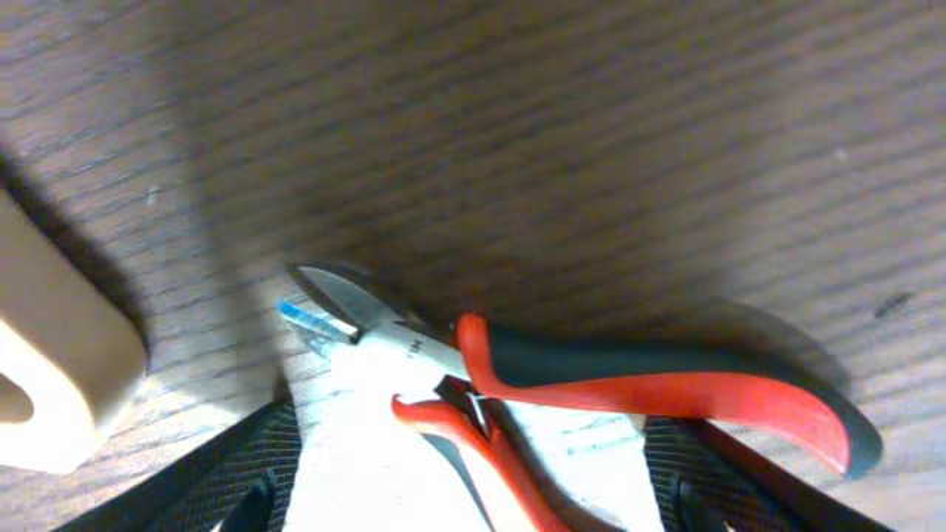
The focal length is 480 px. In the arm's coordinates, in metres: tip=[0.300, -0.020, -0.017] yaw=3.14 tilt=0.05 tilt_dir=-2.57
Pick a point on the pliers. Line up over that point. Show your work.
Pliers: at (642, 377)
Spot straight below the gripper: (467, 440)
Offset right in the image ≈ 0.031 m
Offset up in the image ≈ 0.017 m
Image right, in the arm's axes = (cos(yaw), sin(yaw)) = (cos(3.14), sin(3.14)) = (-1.000, 0.002)
Image up, in the arm's axes = (-sin(yaw), cos(yaw)) = (-0.002, -1.000)
Move = offset right × image right + offset up × image up = 0.031 × (-1.000, 0.002) + 0.017 × (-0.002, -1.000) = (-0.031, -0.017) m
Target = tip + move = (0.300, -0.020) + (-0.031, -0.017) = (0.269, -0.037) m
Distance to move = √((-0.031)² + (-0.017)²) = 0.035 m
Lined up before the move (within 0.02 m)? 0.035 ≥ 0.02, so no
